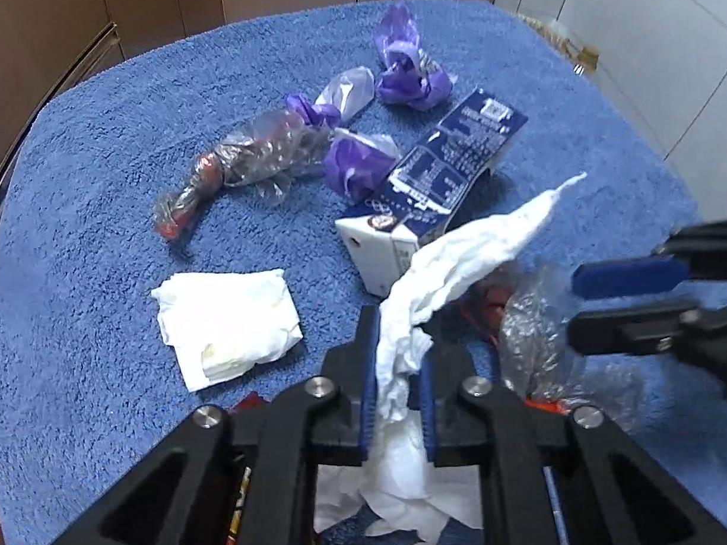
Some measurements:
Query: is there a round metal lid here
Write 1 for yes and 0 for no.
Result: 0
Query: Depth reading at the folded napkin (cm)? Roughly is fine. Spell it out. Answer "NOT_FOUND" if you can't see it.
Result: fourteen centimetres
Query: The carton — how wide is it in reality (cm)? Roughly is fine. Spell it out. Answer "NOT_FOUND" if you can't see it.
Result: four centimetres
